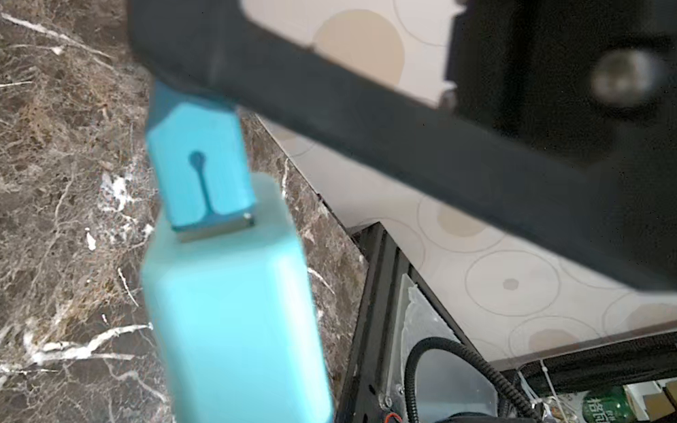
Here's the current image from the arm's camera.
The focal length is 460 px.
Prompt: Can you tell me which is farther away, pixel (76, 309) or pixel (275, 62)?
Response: pixel (76, 309)

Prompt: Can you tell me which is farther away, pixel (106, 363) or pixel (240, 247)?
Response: pixel (106, 363)

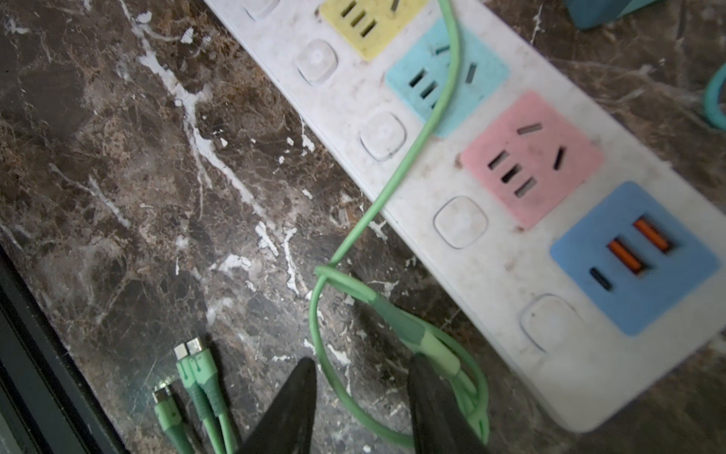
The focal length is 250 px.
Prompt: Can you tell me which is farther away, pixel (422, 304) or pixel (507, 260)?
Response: pixel (422, 304)

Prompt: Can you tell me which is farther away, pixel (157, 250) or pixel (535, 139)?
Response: pixel (157, 250)

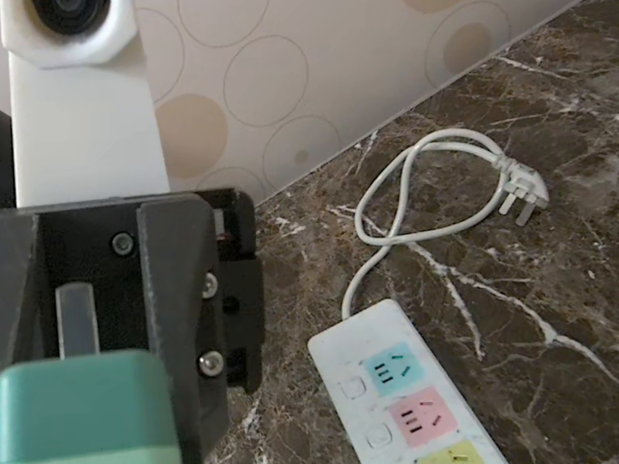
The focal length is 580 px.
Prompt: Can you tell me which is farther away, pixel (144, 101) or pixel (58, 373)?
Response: pixel (144, 101)

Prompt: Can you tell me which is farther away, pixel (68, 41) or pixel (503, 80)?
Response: pixel (503, 80)

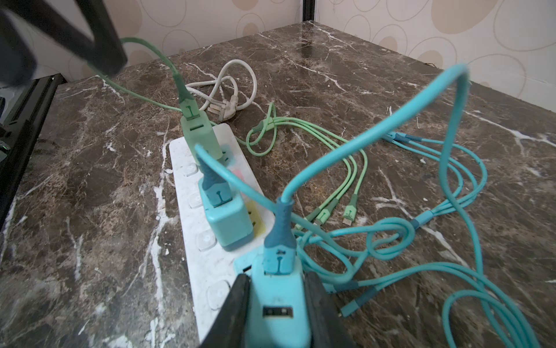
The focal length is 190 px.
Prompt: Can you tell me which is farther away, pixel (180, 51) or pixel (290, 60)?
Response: pixel (180, 51)

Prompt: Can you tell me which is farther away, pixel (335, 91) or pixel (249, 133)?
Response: pixel (335, 91)

